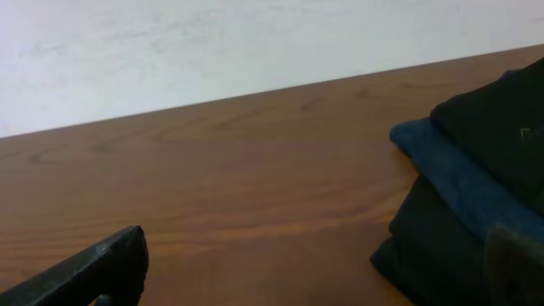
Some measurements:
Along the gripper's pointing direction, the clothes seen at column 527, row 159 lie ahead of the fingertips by 190 mm.
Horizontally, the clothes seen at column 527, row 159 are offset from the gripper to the right.
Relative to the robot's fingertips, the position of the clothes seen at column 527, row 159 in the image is higher.
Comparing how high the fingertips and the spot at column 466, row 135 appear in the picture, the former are lower.
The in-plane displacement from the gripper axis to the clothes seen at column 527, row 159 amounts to 188 mm to the right and 79 mm down.
